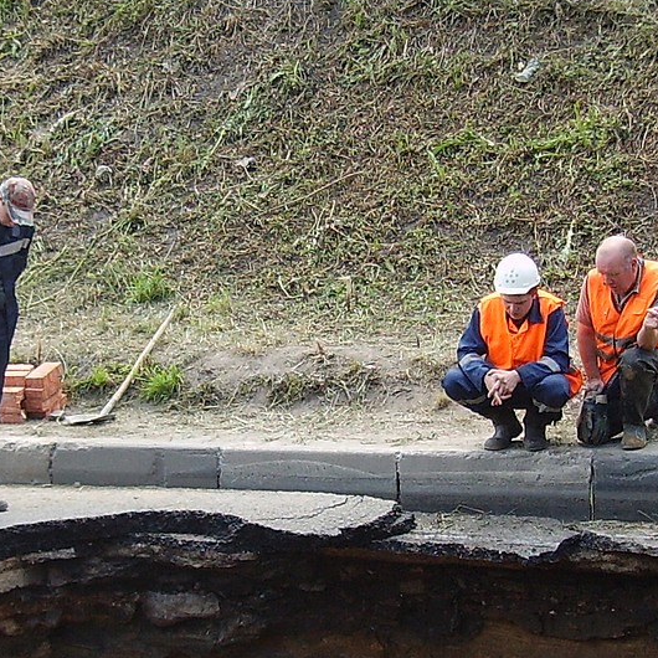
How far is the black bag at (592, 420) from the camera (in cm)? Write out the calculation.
Endpoints: (589, 394), (595, 447)
Physical size ≈ 27.3 cm
Apparent size = √((595 - 589)² + (447 - 394)²) = 53 px
Focal length ≈ 1470 px
Depth = focal length · physical size / apparent size = 1470 · 27.3 / 53 = 757.2 cm
